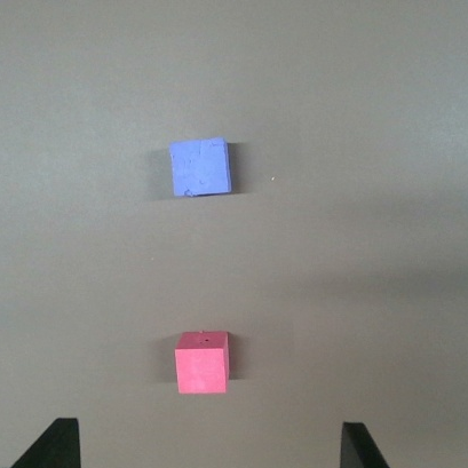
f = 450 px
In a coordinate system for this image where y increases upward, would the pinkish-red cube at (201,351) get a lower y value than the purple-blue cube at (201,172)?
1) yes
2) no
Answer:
1
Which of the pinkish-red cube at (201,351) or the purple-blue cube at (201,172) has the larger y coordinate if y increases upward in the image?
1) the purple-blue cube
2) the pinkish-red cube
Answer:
1
